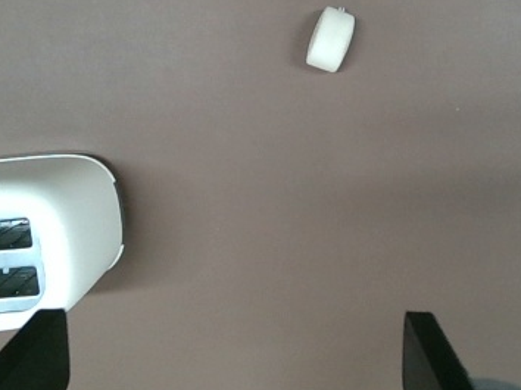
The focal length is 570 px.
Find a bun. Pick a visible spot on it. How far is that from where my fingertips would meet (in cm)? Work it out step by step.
Where the fingertips would meet: pixel (235, 345), depth ≈ 16.4 cm
Bun: pixel (331, 41), depth ≈ 58.1 cm
Forward = object depth − fingertip depth = 58.1 − 16.4 = 41.7 cm
Right of the fingertips ≈ 7.2 cm
Down from the fingertips ≈ -15.2 cm
Straight-line distance = √(forward² + right² + down²) = √(41.7² + 7.2² + (-15.2)²) = 45.0 cm
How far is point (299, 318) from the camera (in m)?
0.64
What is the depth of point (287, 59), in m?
0.62
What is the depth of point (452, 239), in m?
0.63
